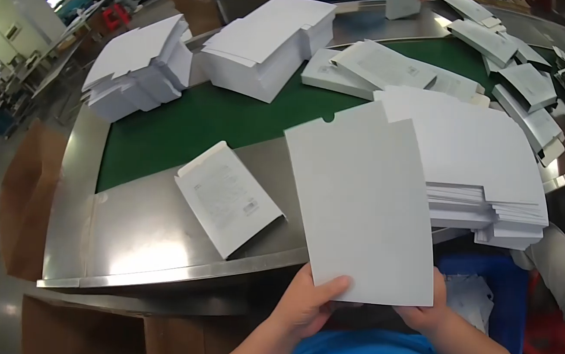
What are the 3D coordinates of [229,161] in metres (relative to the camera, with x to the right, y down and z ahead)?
(-0.097, -0.028, 0.478)

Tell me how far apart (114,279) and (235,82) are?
0.499 meters

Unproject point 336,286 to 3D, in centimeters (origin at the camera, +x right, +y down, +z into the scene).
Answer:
(5.8, 11.4, 25.9)

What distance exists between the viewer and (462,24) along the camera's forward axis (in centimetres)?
54.3

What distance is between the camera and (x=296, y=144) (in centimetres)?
28.4

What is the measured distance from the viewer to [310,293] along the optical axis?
0.907ft

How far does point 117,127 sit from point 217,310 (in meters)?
1.359

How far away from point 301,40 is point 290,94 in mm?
144

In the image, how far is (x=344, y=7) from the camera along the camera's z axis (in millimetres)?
827

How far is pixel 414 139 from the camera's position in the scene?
21.0 cm

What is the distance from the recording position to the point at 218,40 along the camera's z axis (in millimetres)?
573

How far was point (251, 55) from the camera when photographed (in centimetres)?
50.9

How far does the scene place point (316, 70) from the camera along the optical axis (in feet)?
1.788

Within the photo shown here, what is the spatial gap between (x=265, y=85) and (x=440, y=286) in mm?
477

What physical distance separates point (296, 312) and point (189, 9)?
2115 mm

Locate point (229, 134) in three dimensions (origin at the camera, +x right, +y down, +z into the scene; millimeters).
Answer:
(-113, -92, 560)

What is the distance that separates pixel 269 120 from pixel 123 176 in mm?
377

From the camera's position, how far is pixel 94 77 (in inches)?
20.87
